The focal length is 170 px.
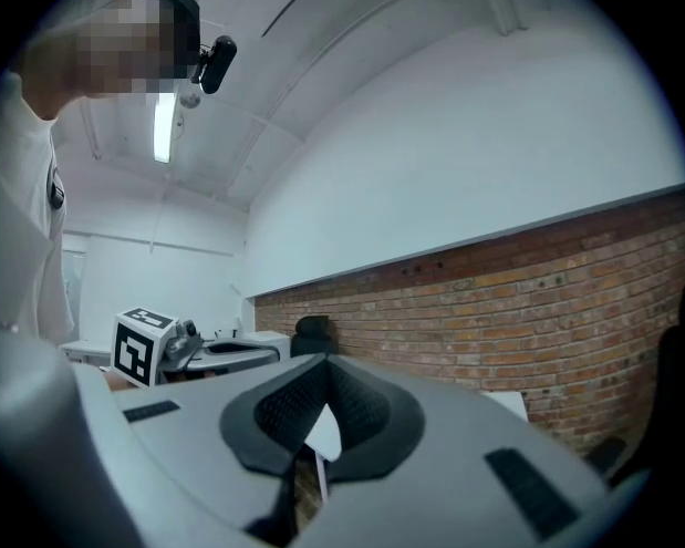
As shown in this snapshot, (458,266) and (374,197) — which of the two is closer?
(458,266)

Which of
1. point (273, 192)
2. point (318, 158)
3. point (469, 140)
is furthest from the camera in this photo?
point (273, 192)

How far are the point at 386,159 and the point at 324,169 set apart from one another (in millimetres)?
577

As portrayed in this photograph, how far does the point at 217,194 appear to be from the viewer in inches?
84.52

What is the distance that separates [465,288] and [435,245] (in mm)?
250

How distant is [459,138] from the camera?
570mm

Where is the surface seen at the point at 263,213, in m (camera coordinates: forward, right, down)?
(1.997, -1.026, -0.801)

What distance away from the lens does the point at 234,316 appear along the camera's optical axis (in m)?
2.083

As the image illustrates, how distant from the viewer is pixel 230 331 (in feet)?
6.523

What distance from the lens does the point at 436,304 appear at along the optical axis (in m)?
0.744

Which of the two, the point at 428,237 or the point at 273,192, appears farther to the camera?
the point at 273,192

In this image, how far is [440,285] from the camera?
29.17 inches

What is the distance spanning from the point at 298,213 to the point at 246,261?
1.399 meters

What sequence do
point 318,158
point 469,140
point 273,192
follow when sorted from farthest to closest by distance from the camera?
point 273,192 > point 318,158 > point 469,140

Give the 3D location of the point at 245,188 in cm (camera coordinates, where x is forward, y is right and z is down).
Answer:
(215.3, -146.7, -129.5)

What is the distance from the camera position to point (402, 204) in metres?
0.765

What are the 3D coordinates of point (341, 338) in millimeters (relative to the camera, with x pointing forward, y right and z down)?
(1109, -7, 443)

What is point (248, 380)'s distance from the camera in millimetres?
69

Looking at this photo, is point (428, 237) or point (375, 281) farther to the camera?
point (375, 281)

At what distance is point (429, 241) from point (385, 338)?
0.566 meters

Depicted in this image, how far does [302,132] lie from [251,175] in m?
0.965

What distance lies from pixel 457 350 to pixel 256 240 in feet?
7.709

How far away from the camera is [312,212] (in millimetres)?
1251
